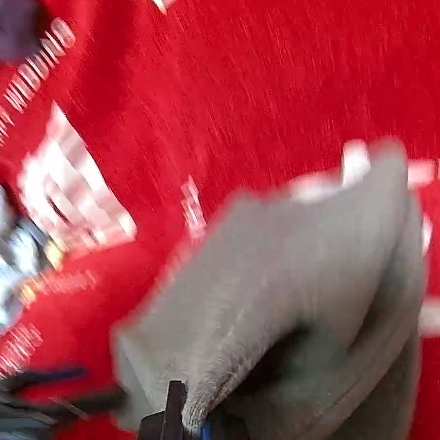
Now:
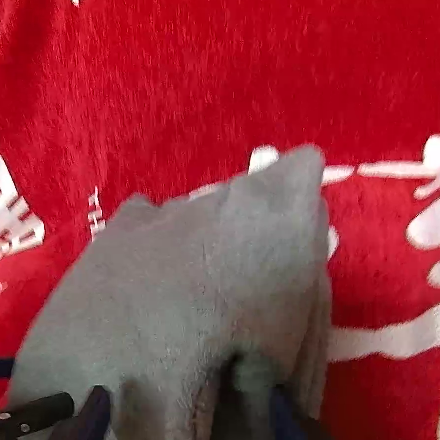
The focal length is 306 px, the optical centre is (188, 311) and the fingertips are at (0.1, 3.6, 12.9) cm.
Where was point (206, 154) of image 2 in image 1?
[304, 152]
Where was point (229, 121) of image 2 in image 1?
[324, 124]
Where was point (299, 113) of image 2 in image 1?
[385, 117]
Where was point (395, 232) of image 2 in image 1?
out of view
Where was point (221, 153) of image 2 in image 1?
[318, 152]
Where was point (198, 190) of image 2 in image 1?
[297, 183]
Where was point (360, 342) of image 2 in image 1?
out of view
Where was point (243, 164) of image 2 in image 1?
[338, 163]
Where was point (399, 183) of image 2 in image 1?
out of view
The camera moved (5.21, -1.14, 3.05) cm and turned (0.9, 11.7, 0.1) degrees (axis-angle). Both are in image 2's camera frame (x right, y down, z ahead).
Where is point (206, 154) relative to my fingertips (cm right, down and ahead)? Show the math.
In image 1: (304, 152)
Lens distortion: too large to triangulate
Estimated depth: about 29.8 cm
Right of the camera: about 2.0 cm
Down from the camera: about -17.1 cm
From the fingertips = (right, down, depth) - fingertips = (2.0, -17.1, 29.8) - (0.1, 3.6, 12.9) = (1.9, -20.7, 16.9) cm
Between the fingers? no
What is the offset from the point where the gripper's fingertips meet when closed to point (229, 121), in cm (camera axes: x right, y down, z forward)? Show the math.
In image 1: (324, 124)
Lens distortion: too large to triangulate
Estimated depth: about 26.3 cm
Right of the camera: about 4.1 cm
Down from the camera: about -19.3 cm
From the fingertips = (right, down, depth) - fingertips = (4.1, -19.3, 26.3) - (0.1, 3.6, 12.9) = (4.0, -22.9, 13.4) cm
Between the fingers? no
